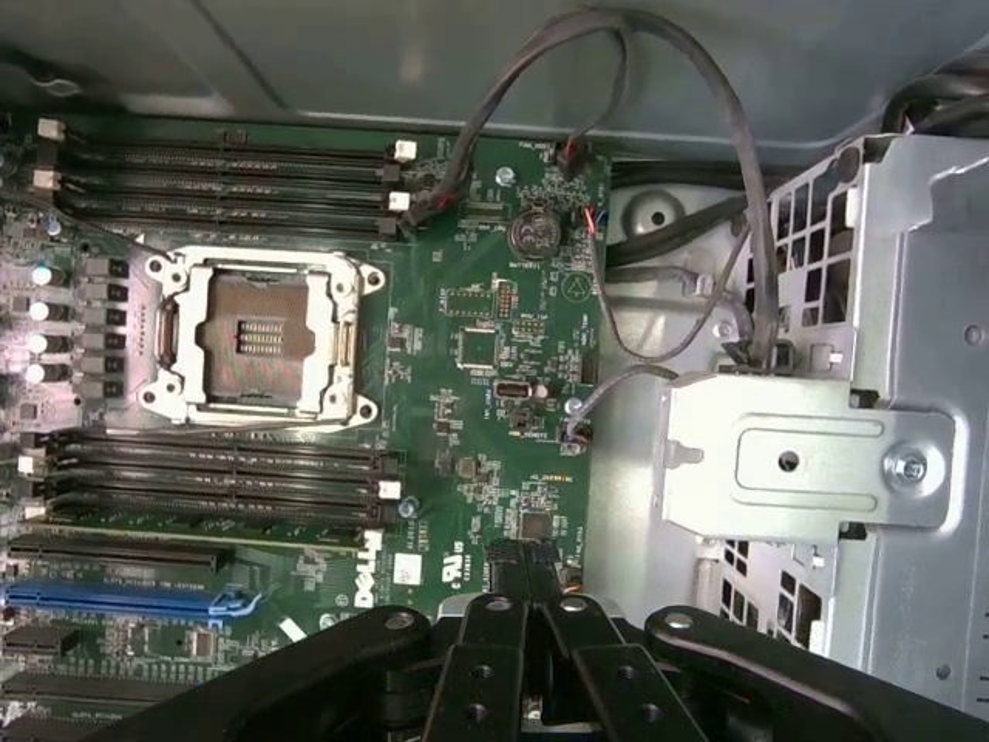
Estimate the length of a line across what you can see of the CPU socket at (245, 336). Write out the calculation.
Actual span: about 8.4 cm
Edge pixels: (158, 332), (356, 343)
Apparent span = sqrt((356 - 158)^2 + (343 - 332)^2) = 198 px
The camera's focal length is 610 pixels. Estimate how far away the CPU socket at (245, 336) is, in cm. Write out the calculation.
Depth = focal length * actual span / apparent span = 610 * 8.4 / 198 = 25.9 cm
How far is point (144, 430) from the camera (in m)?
0.260
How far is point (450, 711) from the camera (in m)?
0.074
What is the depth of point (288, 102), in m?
0.241
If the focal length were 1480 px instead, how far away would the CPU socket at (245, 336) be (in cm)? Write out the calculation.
Depth = focal length * actual span / apparent span = 1480 * 8.4 / 198 = 62.8 cm
